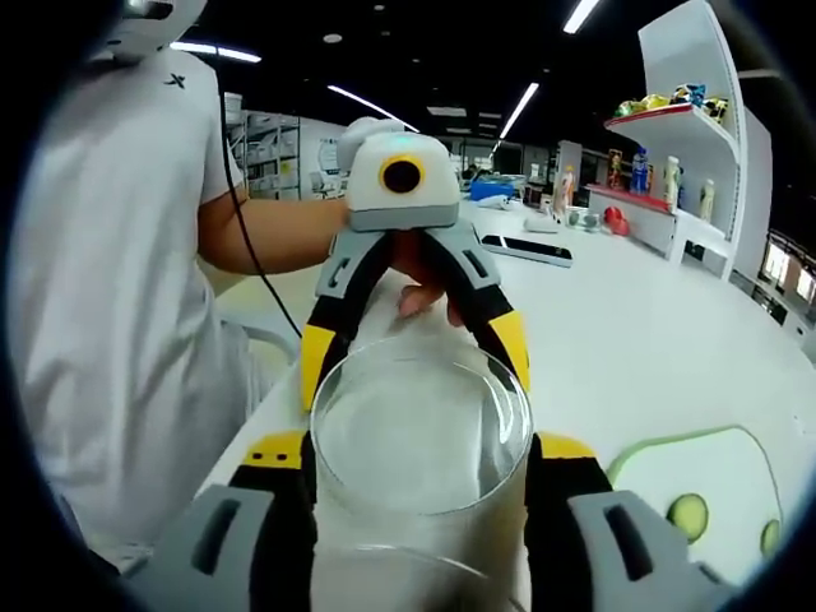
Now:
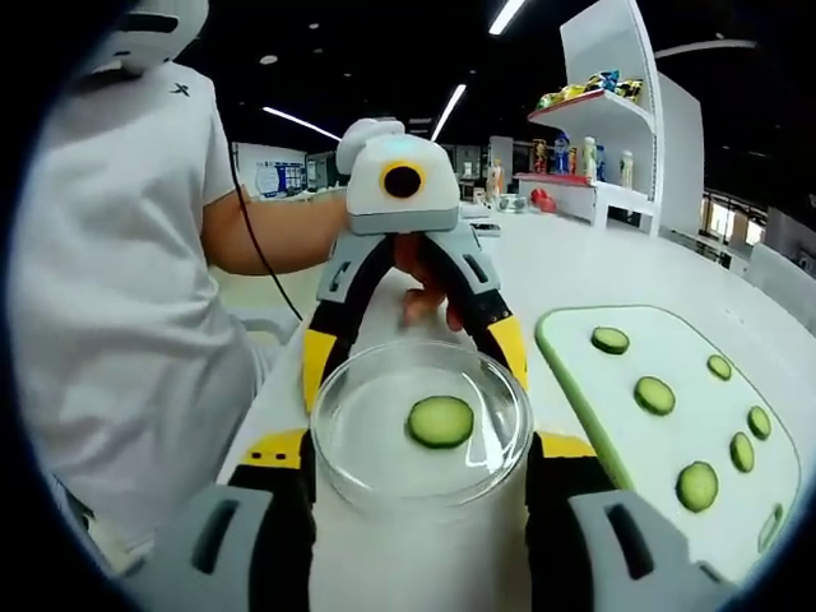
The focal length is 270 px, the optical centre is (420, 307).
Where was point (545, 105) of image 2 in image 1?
[624, 113]
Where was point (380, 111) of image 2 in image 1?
[450, 102]
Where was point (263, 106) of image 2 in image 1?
[328, 84]
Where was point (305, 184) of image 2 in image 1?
hidden
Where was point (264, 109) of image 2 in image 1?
[329, 87]
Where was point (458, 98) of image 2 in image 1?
[530, 97]
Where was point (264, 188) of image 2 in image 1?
[327, 164]
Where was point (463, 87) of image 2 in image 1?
[536, 85]
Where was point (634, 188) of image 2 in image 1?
[712, 222]
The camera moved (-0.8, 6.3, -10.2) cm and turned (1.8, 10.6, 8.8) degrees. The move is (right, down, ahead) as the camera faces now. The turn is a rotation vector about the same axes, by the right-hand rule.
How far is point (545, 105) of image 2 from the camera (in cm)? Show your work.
In image 1: (624, 113)
Lens distortion: too large to triangulate
Depth by eye ≈ 100.0 cm
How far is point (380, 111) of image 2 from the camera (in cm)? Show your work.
In image 1: (450, 102)
Lens distortion: too large to triangulate
Depth by eye ≈ 452.1 cm
